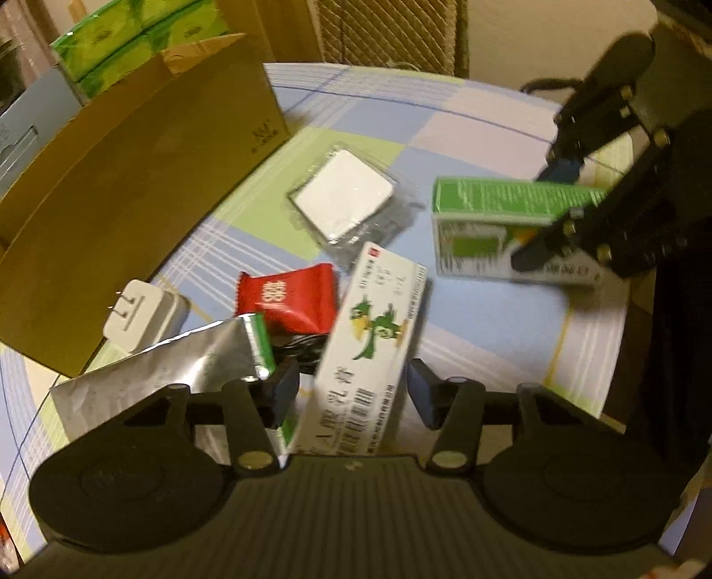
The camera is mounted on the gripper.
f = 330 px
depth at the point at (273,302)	19.6 cm
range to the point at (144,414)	7.3 cm
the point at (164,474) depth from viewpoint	4.9 cm
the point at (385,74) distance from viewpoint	38.2 cm
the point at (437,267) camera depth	20.4 cm
